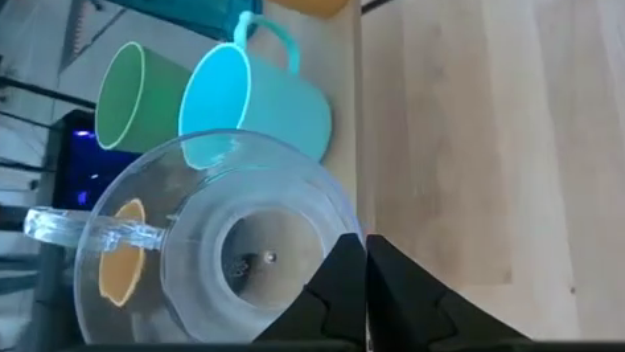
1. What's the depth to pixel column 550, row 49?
0.372 m.
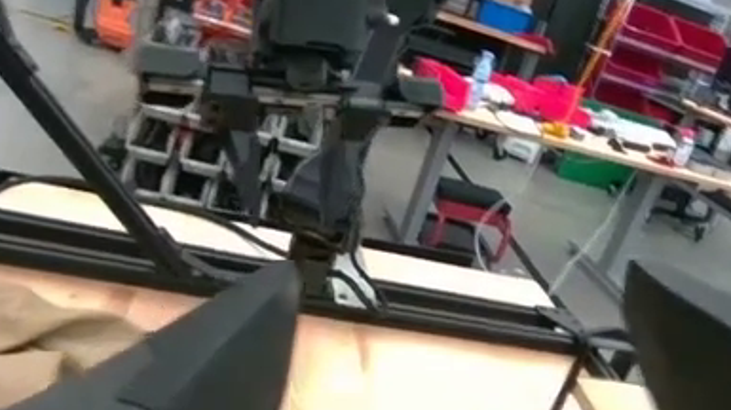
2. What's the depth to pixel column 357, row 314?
0.706 m.
